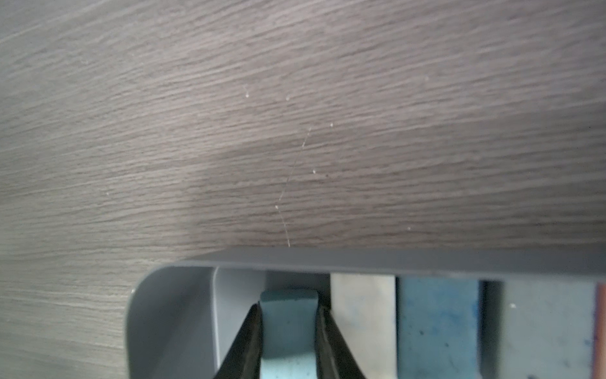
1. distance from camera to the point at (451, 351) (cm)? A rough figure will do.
approximately 8 cm
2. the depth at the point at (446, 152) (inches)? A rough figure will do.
approximately 3 in
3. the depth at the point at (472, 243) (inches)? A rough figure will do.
approximately 3 in
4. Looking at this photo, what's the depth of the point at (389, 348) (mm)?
approximately 85 mm
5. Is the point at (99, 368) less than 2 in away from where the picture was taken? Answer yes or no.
no
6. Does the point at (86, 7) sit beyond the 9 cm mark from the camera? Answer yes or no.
yes
